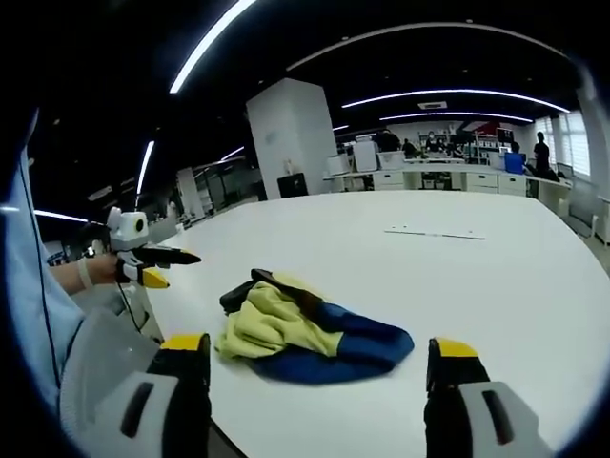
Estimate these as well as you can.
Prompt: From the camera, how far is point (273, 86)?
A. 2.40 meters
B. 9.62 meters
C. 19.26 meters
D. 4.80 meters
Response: A.

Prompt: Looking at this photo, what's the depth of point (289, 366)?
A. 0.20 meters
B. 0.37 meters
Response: A.

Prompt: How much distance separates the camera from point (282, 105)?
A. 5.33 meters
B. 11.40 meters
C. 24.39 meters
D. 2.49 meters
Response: D.

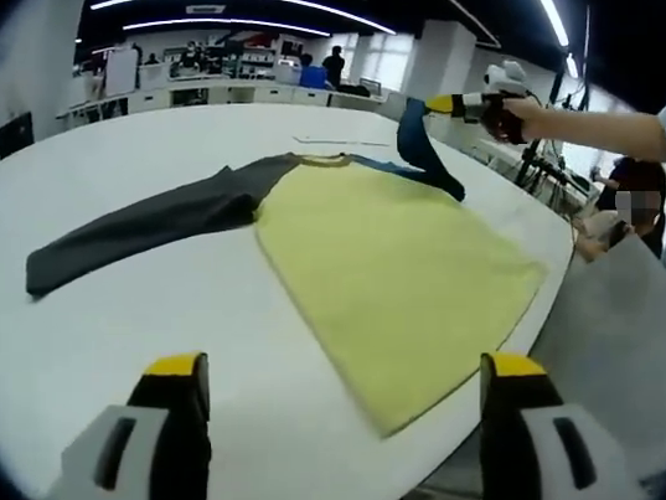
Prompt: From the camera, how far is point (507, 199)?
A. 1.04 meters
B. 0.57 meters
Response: B.

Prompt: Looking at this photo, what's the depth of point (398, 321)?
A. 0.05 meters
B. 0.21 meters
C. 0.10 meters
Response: B.

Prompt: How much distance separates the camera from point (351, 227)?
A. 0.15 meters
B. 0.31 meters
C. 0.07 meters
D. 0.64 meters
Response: B.

